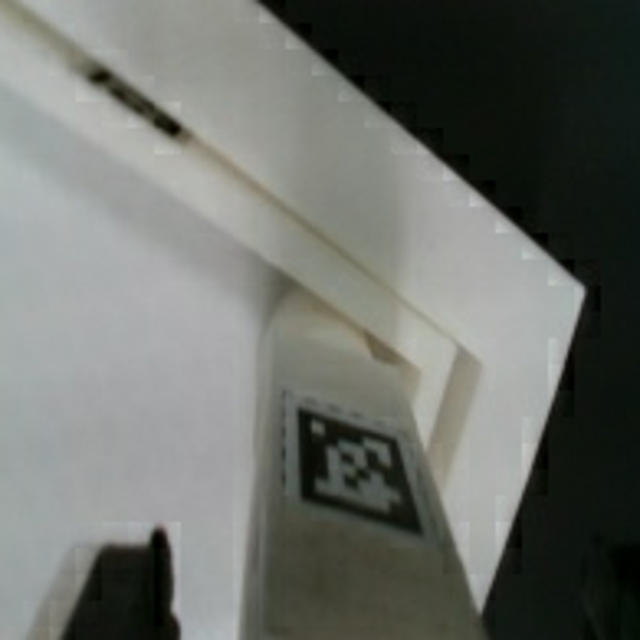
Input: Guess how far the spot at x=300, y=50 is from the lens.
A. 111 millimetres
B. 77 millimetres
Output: A
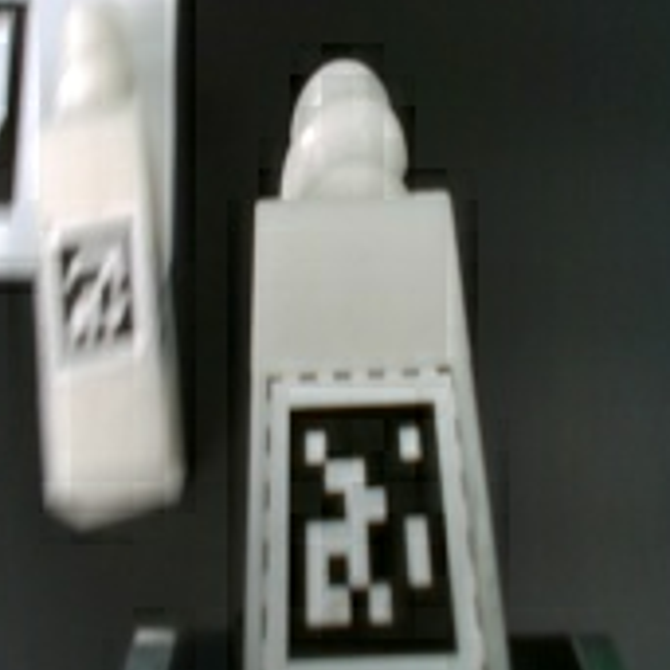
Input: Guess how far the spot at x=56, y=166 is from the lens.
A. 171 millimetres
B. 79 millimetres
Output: A
